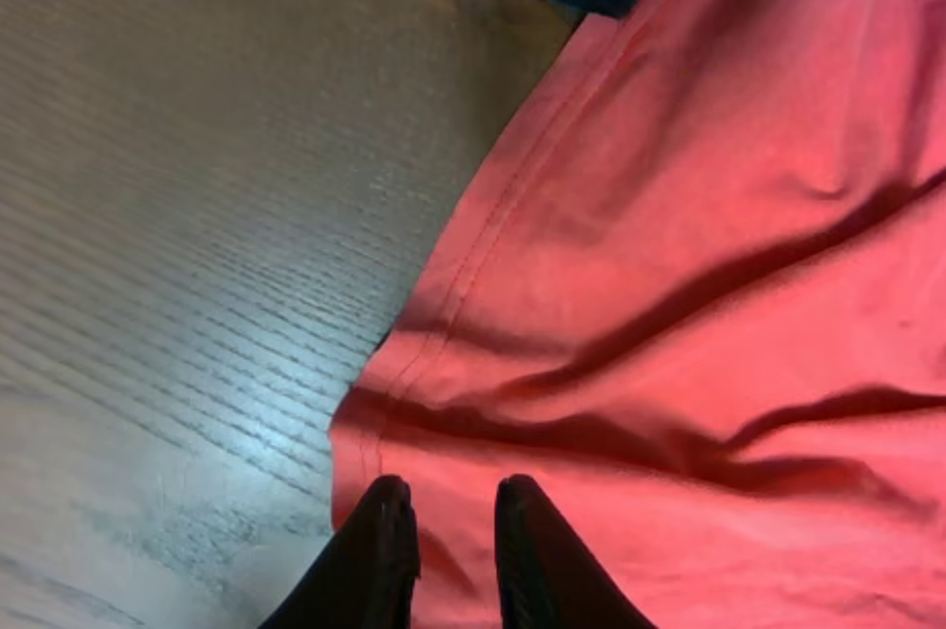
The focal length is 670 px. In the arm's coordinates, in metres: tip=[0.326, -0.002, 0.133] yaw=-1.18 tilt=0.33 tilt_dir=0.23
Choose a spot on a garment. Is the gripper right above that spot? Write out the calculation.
Garment: pixel (752, 321)
Spot straight below the gripper: (433, 315)
Offset right in the image ≈ 0.115 m
Offset up in the image ≈ -0.001 m
Image right, in the arm's axes = (cos(yaw), sin(yaw)) = (cos(-1.18), sin(-1.18)) = (0.381, -0.925)
Image up, in the arm's axes = (-sin(yaw), cos(yaw)) = (0.925, 0.381)
Move = offset right · image right + offset up · image up = 0.115 · (0.381, -0.925) + (-0.001) · (0.925, 0.381) = (0.043, -0.107) m
Target = tip + move = (0.326, -0.002) + (0.043, -0.107) = (0.369, -0.109) m
Length of the move = √(0.043² + (-0.107)²) = 0.115 m
Lined up (within 0.02 m)? 0.115 ≥ 0.02, so no
